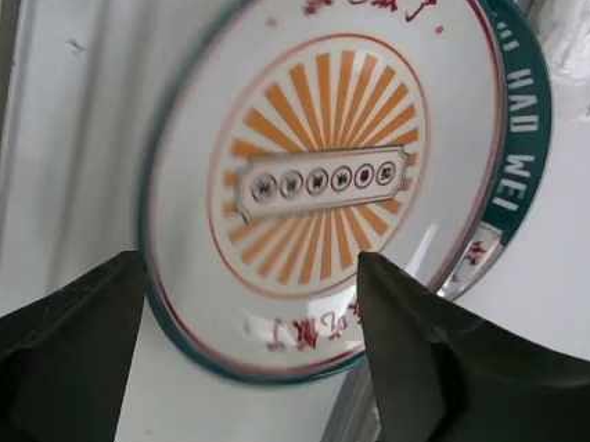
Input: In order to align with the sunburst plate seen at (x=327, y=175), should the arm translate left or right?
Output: right
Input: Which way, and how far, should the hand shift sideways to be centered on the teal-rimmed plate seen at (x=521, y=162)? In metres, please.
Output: right by 0.139
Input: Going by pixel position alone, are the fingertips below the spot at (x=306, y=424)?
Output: no
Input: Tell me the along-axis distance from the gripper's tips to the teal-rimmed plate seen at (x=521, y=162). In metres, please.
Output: 0.113
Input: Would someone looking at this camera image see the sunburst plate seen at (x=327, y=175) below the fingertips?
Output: no
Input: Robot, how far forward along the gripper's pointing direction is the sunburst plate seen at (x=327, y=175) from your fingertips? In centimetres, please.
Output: 8.1
